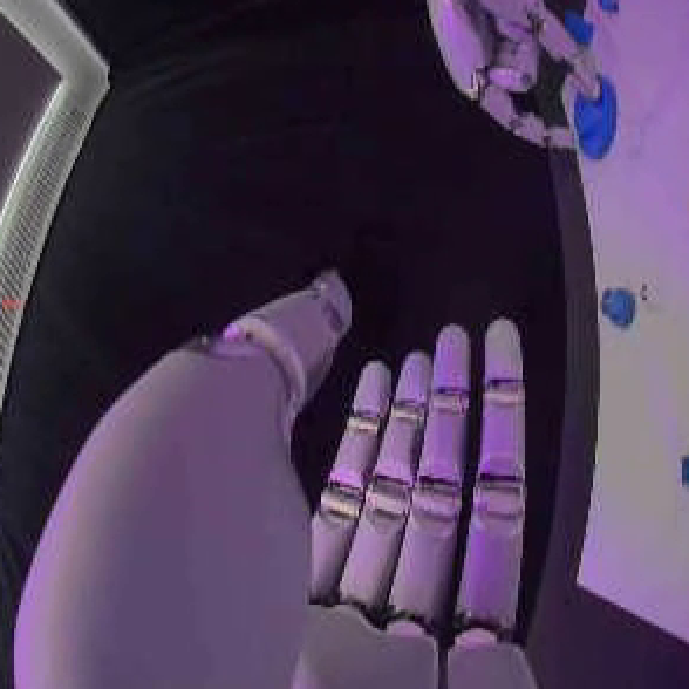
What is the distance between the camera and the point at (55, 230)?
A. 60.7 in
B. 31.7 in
B. 31.7 in
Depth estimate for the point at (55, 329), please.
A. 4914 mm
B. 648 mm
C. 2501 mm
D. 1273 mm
B. 648 mm
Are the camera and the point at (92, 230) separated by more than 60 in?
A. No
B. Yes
A. No
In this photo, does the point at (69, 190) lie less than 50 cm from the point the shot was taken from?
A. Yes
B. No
B. No
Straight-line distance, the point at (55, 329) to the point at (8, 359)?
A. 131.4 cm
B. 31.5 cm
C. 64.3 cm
B. 31.5 cm
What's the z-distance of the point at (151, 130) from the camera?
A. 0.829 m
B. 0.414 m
A. 0.829 m
